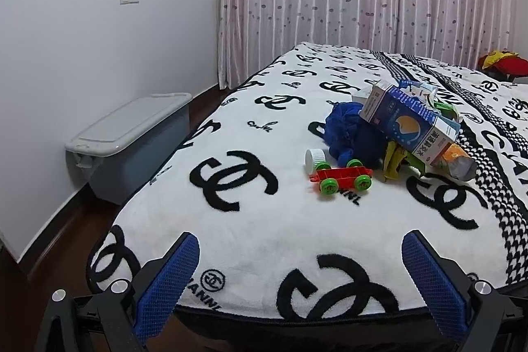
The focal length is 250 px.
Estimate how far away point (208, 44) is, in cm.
205.1
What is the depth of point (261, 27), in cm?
216.7
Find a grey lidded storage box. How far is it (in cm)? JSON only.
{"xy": [132, 137], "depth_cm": 84.0}
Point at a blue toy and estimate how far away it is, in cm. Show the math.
Pixel: (347, 129)
Edge pixels: (332, 110), (373, 168)
Size in pixels = √((373 − 332)² + (168 − 110)²) = 71 px
Actual size ≈ 9.5 cm
Depth = focal length × actual size ÷ size in pixels = 250 × 9.5 ÷ 71 = 33.5 cm
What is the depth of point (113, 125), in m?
0.94
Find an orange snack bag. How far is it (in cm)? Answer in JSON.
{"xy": [457, 162], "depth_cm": 27.9}
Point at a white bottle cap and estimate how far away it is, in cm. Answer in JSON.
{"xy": [315, 158], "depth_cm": 29.9}
